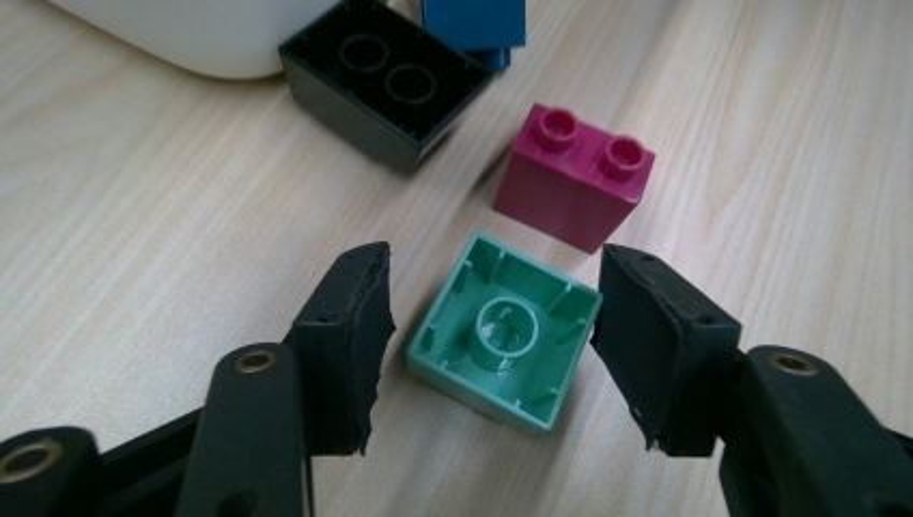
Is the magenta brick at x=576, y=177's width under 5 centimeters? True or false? true
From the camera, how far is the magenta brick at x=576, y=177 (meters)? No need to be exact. 0.11
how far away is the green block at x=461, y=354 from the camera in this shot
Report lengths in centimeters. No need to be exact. 11
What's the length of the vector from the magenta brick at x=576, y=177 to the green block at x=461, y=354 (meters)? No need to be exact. 0.05
